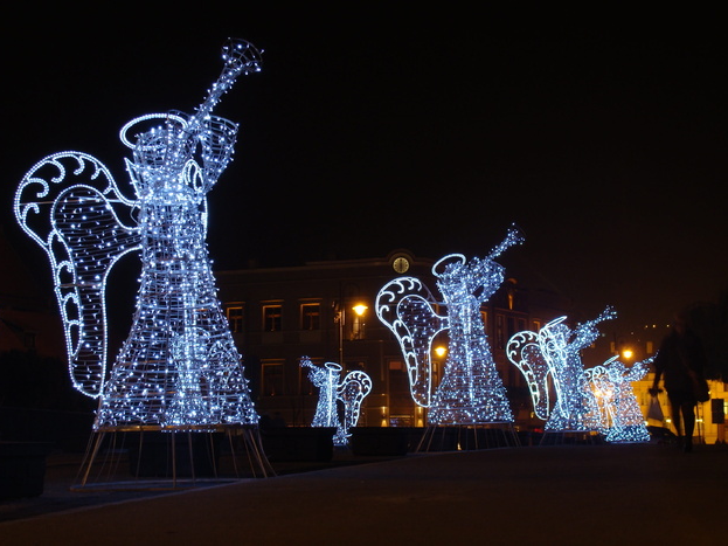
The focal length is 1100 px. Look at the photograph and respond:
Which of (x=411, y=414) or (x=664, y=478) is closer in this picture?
(x=664, y=478)

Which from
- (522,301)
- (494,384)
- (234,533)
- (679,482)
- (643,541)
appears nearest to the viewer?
(643,541)

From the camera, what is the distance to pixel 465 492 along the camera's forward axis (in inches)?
376

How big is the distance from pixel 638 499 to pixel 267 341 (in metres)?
60.9

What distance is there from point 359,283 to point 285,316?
17.3 ft

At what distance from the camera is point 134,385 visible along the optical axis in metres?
13.6

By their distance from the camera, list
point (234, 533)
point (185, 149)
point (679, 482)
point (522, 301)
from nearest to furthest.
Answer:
point (234, 533), point (679, 482), point (185, 149), point (522, 301)

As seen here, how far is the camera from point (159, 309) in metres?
13.9

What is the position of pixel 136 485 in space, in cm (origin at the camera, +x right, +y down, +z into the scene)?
(-286, 267, 1385)

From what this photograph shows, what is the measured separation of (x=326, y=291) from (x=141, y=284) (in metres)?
52.9

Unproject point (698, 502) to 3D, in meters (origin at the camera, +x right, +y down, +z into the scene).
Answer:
(2.42, 1.66, 7.94)

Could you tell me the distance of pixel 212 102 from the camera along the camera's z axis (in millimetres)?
14406

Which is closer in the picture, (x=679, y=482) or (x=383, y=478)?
(x=679, y=482)

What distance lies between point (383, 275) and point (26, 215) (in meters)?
50.3

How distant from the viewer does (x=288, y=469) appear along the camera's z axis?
17.7 m

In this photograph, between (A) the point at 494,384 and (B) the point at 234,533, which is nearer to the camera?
(B) the point at 234,533

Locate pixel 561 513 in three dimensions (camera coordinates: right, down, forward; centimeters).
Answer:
(138, 168, 767)

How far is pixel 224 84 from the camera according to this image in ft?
47.6

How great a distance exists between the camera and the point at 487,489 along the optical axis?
9777mm

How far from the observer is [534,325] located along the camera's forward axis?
259 feet

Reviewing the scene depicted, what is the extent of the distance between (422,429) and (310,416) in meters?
38.3

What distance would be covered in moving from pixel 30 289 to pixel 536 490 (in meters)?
44.5

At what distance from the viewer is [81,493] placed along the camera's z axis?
13.0m
